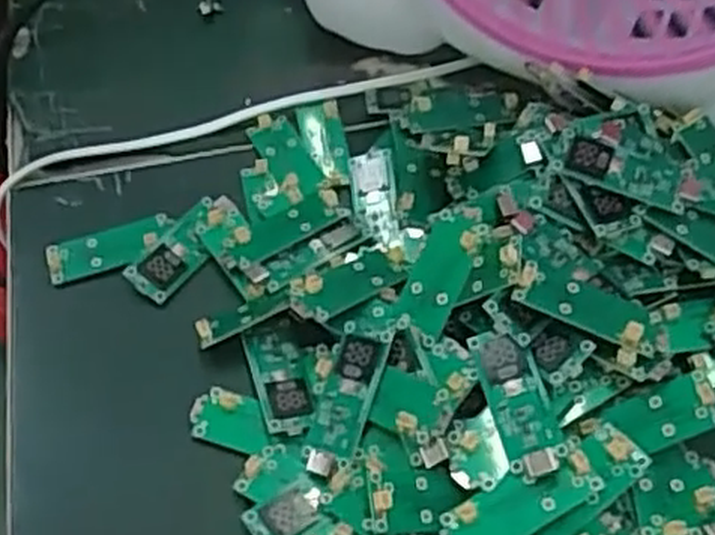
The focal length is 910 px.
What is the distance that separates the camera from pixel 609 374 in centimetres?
29.2

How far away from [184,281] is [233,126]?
8.0 centimetres

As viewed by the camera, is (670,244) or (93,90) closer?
(670,244)

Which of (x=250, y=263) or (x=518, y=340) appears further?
(x=250, y=263)

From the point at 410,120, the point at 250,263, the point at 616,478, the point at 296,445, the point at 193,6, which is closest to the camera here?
the point at 616,478

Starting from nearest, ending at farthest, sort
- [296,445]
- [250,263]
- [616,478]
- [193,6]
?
1. [616,478]
2. [296,445]
3. [250,263]
4. [193,6]

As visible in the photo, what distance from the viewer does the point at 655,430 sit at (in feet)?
0.921

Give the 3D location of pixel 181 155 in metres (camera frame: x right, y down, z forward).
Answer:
(-0.076, -0.048, 0.390)

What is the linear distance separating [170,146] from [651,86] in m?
0.198

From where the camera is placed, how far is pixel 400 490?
278 millimetres

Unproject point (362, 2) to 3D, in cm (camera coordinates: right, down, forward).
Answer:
(0.2, -11.8, 40.1)

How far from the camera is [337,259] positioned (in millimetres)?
340

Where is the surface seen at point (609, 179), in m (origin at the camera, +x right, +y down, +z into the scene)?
(0.087, -0.030, 0.313)

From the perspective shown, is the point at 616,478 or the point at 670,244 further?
the point at 670,244

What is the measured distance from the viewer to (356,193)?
0.363 m

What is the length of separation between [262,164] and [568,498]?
7.33 inches

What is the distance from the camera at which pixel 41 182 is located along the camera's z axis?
0.382 metres

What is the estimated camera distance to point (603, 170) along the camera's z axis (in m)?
0.314

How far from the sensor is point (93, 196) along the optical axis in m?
0.379

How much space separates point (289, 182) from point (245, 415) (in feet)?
0.335

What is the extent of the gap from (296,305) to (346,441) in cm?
5.0

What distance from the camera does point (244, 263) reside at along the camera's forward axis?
0.340 metres

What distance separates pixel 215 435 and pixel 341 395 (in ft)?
0.150
